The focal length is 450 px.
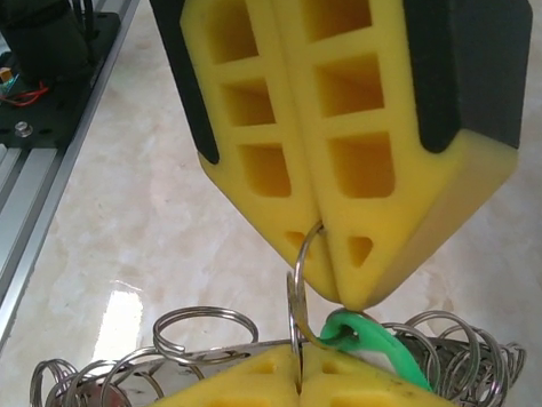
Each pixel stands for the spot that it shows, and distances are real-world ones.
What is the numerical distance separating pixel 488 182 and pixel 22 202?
0.362m

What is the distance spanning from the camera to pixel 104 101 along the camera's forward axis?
422 mm

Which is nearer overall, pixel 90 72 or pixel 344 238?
pixel 344 238

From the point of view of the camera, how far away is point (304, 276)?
0.083 meters

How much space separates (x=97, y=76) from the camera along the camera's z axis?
1.462 ft

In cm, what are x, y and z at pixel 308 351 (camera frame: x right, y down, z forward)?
(0.7, 2.8, 8.6)

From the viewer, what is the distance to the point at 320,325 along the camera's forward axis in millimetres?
282

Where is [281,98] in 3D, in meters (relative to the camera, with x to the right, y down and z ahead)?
(0.002, -0.016, 0.071)

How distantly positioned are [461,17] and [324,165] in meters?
0.028

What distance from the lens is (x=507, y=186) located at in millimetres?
346

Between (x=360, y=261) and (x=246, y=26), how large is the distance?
0.044 m

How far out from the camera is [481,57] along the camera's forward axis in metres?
0.060

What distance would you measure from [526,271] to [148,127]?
0.322 meters

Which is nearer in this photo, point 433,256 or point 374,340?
point 374,340

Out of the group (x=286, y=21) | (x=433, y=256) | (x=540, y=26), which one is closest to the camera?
(x=286, y=21)

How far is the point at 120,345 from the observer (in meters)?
0.281

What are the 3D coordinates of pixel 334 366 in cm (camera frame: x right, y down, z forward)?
(1.2, 2.9, 8.1)

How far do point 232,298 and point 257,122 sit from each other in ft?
0.754

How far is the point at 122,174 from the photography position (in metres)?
0.366

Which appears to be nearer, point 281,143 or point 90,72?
point 281,143

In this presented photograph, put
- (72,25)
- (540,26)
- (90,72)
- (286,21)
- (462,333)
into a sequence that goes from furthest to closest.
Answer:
(540,26) > (90,72) > (72,25) > (462,333) > (286,21)

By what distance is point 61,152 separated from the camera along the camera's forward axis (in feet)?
1.268
